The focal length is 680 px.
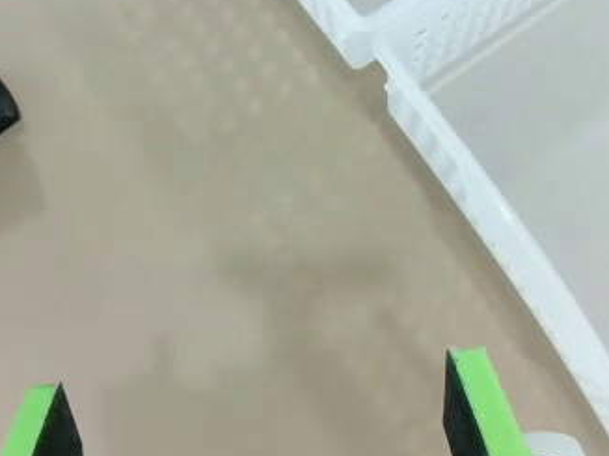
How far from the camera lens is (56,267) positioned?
0.305 meters

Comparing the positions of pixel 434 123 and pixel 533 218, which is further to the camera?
pixel 533 218

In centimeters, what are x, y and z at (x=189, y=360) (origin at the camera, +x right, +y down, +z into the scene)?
(-5.1, 6.0, 29.9)

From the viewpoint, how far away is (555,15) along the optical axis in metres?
0.314

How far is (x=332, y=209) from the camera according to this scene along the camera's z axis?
30.6 cm

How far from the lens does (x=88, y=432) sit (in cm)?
29.5

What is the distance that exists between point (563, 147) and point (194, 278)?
0.184m

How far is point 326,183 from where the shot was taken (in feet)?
1.010

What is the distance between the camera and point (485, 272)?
30.2 centimetres

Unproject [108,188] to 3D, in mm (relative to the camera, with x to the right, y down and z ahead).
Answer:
(-92, -18, 309)

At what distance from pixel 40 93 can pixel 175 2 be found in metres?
0.083

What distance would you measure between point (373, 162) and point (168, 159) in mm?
95

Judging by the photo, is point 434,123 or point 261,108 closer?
point 434,123

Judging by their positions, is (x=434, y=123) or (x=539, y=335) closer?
(x=434, y=123)

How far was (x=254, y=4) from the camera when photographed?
0.319 metres

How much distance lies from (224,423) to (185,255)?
0.079 meters

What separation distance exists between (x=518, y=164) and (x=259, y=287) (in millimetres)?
132

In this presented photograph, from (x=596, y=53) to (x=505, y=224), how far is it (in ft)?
0.462

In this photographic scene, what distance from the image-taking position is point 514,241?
23.1cm

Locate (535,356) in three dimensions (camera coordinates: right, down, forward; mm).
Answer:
(107, 59, 297)

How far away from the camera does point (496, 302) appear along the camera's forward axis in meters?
0.300
